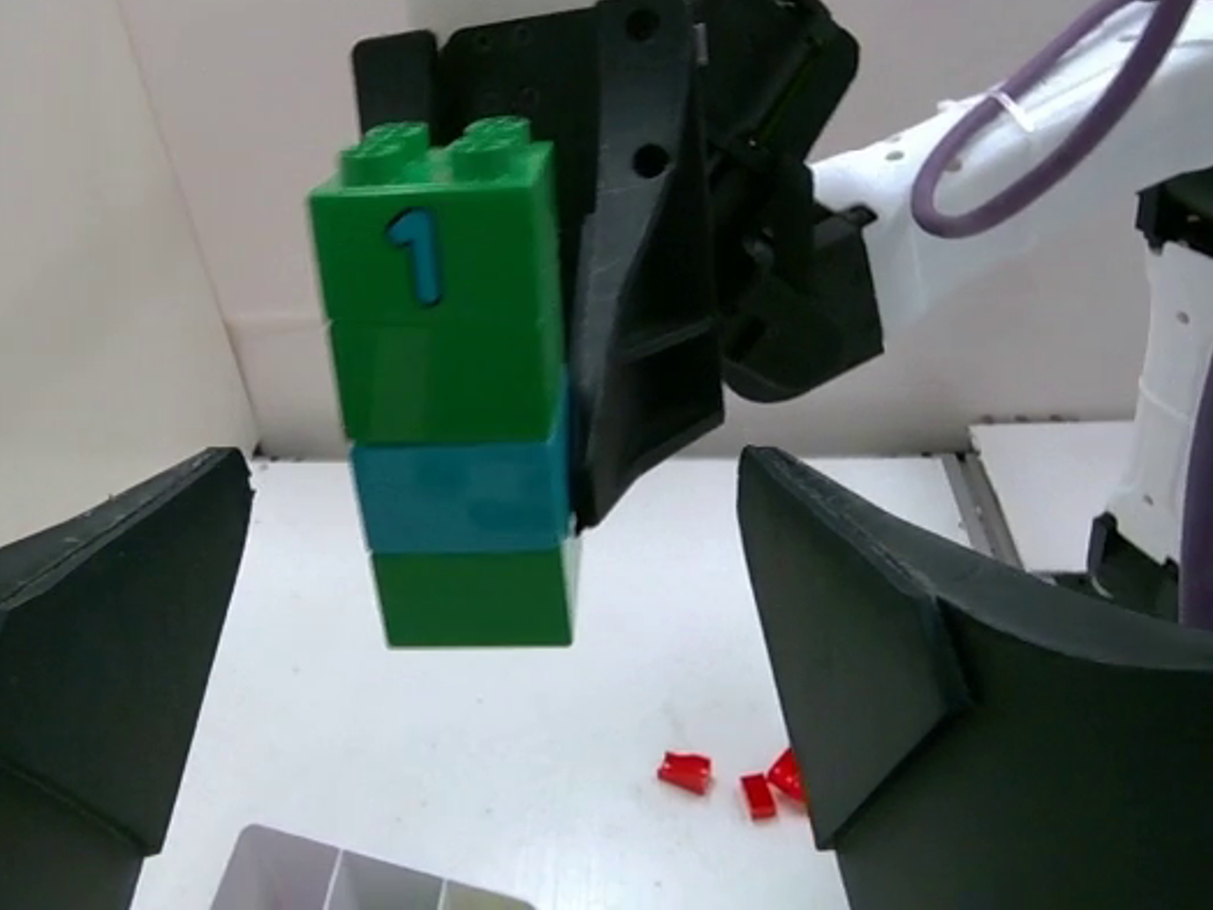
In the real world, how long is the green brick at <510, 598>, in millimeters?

33 mm

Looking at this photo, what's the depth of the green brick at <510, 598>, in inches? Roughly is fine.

6 in

